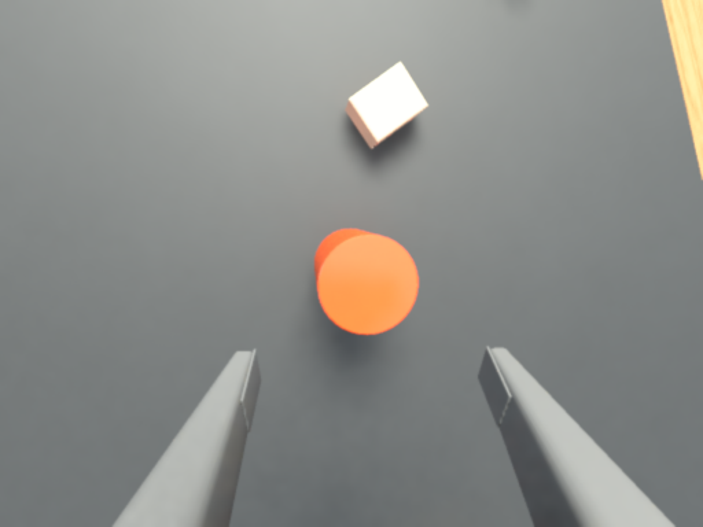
Range to the block @ <385, 104>? A rough figure will do. Reply in plain English.
From the lens, the block @ <385, 104> is about 224 millimeters away.
Checking: how far is the cylinder @ <364, 282> from my camera right now? A rough figure will do. Reply in plain English.
Looking through the camera, the cylinder @ <364, 282> is about 179 millimeters away.
More than 600 millimeters between the camera and the point at <625, 154>? Return a boolean.
false
What's the distance to the point at <219, 22> from the camera position? A rough figure will do. Reply in plain English.
The estimated depth of the point at <219, 22> from the camera is 230 millimeters.
Give me the depth of the point at <261, 409>. A rough figure will do. Reply in plain English.
The camera sees the point at <261, 409> at a depth of 266 millimeters.
So how far away from us is the point at <190, 137> in this picture? A rough figure will do. Reply in plain English.
The distance from the camera to the point at <190, 137> is 236 millimeters.
Tell me the distance from the camera to the point at <315, 516>. A rough figure will do. Reply in plain English.
The z-distance from the camera to the point at <315, 516> is 282 millimeters.
